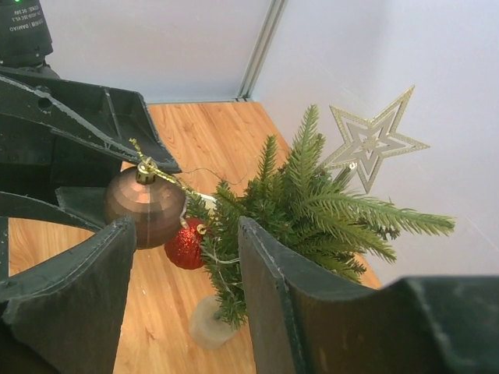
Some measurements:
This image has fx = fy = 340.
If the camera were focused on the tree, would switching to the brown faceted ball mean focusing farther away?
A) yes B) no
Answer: B
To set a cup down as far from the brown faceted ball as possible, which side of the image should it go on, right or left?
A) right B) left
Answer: A
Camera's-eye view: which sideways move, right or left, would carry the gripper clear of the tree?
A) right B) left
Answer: B
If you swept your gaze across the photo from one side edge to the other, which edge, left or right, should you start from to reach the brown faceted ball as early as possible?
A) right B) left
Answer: B
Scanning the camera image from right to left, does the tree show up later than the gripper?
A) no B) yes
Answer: A
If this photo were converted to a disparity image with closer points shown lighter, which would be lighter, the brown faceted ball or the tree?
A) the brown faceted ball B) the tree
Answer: A
